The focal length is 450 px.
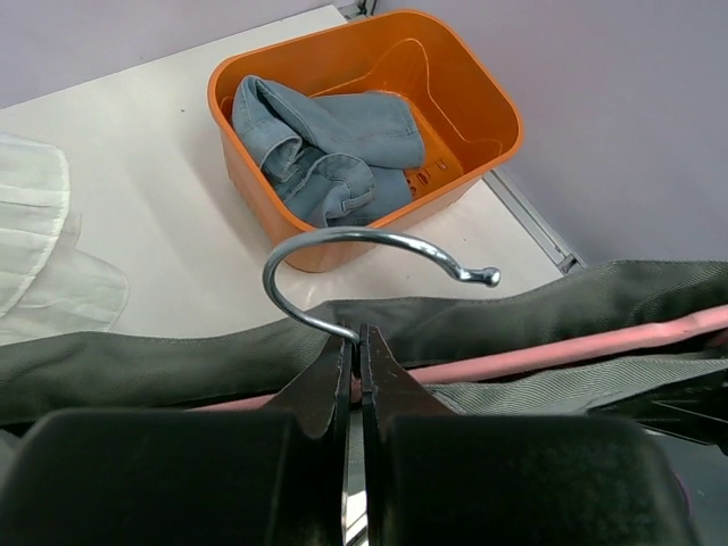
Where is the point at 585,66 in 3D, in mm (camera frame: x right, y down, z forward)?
(322, -309, 643)

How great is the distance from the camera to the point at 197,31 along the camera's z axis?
0.704 metres

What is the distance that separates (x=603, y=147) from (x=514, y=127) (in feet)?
0.570

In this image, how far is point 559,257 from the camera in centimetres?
79.3

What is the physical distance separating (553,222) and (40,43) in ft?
2.771

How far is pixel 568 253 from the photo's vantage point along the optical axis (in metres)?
0.806

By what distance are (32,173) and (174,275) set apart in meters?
0.318

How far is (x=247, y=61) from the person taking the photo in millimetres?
547

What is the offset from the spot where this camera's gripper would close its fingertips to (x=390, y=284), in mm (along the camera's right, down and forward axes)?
(39, -8, 515)

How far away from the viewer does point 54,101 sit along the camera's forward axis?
0.630 metres

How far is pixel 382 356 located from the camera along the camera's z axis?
0.109m

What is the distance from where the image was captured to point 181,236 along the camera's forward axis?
609 millimetres

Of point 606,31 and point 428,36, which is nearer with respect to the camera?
point 606,31

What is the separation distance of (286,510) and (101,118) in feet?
2.480

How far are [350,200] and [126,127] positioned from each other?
360mm

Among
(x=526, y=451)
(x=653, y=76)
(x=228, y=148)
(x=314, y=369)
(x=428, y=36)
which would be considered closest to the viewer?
(x=526, y=451)

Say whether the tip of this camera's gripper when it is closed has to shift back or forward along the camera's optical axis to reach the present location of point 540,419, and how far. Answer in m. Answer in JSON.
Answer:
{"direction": "back", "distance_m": 0.115}

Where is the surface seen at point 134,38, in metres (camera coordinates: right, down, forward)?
(-0.338, -0.350, 0.642)

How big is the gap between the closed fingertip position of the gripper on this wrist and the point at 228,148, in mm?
454

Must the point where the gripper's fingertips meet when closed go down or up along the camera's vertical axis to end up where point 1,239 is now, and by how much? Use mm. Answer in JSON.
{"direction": "up", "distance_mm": 43}

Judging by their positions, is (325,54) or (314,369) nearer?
(314,369)

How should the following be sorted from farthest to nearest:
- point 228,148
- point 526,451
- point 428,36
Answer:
point 428,36
point 228,148
point 526,451

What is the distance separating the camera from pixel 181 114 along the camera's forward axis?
676mm

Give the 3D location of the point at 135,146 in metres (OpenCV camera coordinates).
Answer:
(-0.334, -0.190, 0.639)

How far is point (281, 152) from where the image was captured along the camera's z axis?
1.776ft

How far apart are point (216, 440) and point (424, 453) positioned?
16 millimetres

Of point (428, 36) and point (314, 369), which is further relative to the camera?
point (428, 36)
